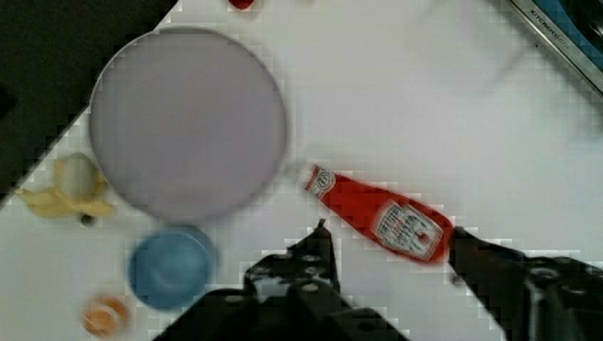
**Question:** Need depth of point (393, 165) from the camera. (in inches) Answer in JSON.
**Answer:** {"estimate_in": 22.6}

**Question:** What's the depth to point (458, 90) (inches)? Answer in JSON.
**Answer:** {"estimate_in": 22.9}

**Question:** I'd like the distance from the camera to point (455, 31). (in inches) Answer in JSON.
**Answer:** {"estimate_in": 23.0}

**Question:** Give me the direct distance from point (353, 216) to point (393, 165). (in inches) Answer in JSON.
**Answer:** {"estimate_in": 3.5}

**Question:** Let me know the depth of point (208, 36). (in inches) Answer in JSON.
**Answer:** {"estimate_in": 21.8}

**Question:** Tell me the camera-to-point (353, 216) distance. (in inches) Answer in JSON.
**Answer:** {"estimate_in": 21.4}

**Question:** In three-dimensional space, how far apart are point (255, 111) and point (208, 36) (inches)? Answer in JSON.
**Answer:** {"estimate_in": 4.3}

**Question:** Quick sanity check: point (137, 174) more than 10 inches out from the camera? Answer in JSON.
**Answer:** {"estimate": true}

